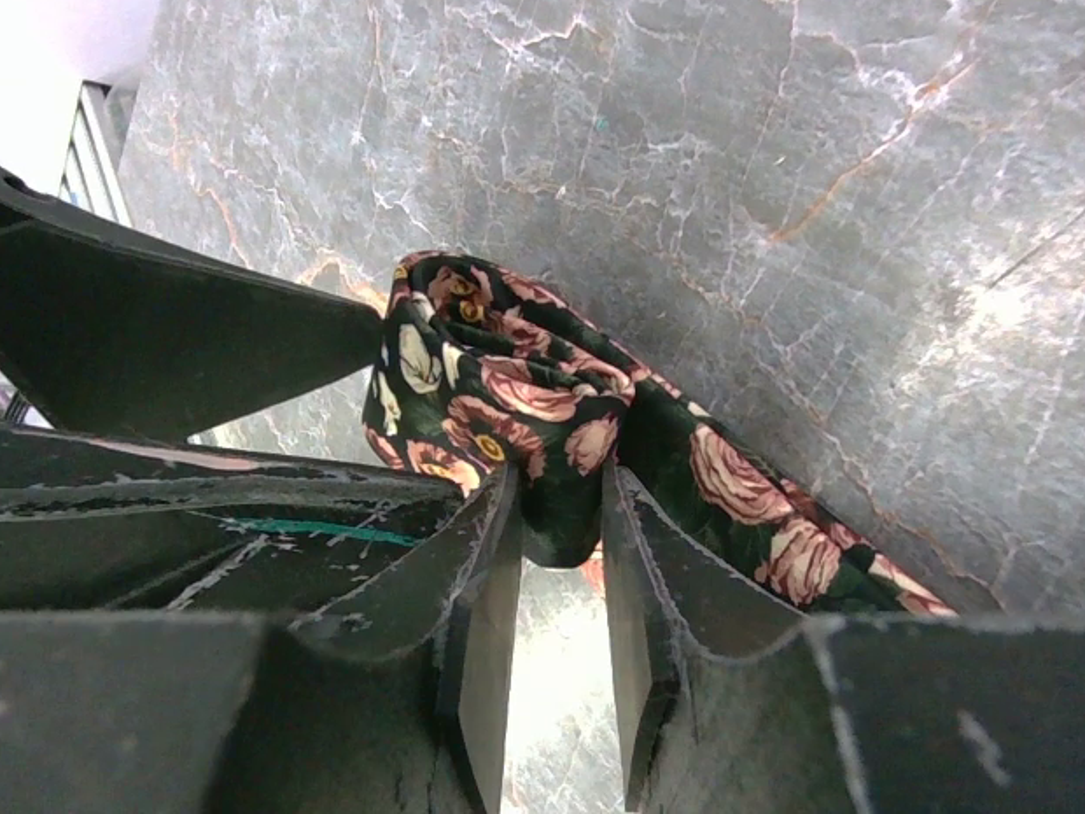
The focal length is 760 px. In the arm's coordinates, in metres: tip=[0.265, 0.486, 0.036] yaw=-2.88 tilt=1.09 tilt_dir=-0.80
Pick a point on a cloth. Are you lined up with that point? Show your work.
Cloth: at (508, 384)
Where the gripper would land if it went straight down: (560, 481)
Gap right in the picture ≈ 0.000 m
Gap up in the picture ≈ 0.019 m
Picture right, in the arm's axes = (cos(yaw), sin(yaw)) = (cos(-2.88), sin(-2.88)) = (-0.966, -0.259)
Picture up, in the arm's axes = (-sin(yaw), cos(yaw)) = (0.259, -0.966)
Move = gap right * picture right + gap up * picture up = 0.000 * (-0.966, -0.259) + 0.019 * (0.259, -0.966) = (0.005, -0.018) m
Goal = tip + move = (0.265, 0.486) + (0.005, -0.018) = (0.270, 0.468) m
Distance to move = sqrt(0.005^2 + (-0.018)^2) = 0.019 m
Lined up (within 0.02 m)? 0.019 < 0.02, so yes
